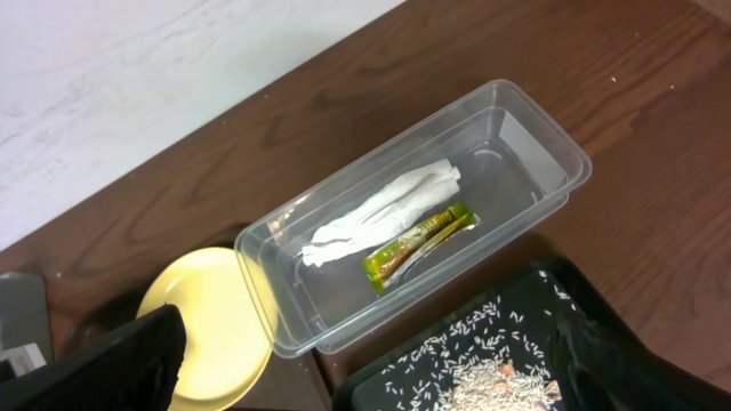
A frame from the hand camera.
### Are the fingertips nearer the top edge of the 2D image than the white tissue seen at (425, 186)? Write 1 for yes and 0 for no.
0.

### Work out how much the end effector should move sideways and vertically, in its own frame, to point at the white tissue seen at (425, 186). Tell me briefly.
It's 6.9 centimetres to the right and 8.5 centimetres down.

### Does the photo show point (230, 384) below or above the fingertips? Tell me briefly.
In the photo, point (230, 384) is below the fingertips.

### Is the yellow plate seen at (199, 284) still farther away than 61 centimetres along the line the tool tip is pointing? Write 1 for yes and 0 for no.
0

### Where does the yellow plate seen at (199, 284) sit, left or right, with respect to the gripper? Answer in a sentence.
To line up with the yellow plate seen at (199, 284), the gripper must shift left.

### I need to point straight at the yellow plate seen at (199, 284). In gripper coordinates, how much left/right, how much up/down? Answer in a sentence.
It's 20.8 centimetres to the left and 21.6 centimetres down in the gripper's frame.

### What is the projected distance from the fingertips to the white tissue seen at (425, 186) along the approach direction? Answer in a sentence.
The forward offset of the white tissue seen at (425, 186) from the gripper's fingertips along the gripper's axis is 31.8 centimetres.

